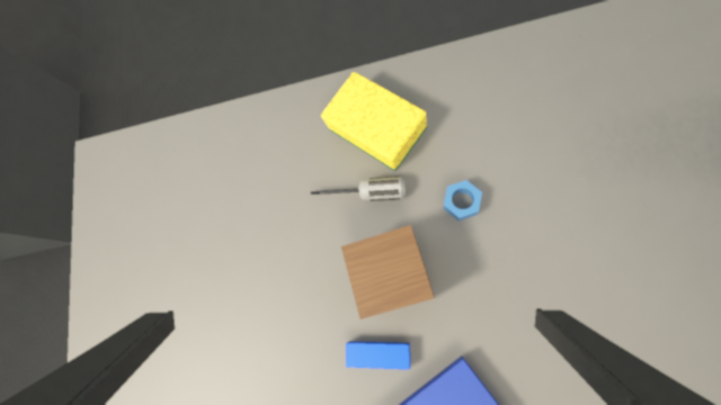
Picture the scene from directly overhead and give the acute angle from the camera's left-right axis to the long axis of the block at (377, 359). 0 degrees
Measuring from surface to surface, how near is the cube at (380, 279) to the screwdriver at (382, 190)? 37 mm
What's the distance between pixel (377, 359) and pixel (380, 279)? 82 mm
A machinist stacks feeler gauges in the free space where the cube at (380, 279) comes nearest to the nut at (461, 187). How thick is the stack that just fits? 39 mm
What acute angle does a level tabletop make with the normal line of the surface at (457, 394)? 90 degrees
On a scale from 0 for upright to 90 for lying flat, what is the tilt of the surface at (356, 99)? 90 degrees
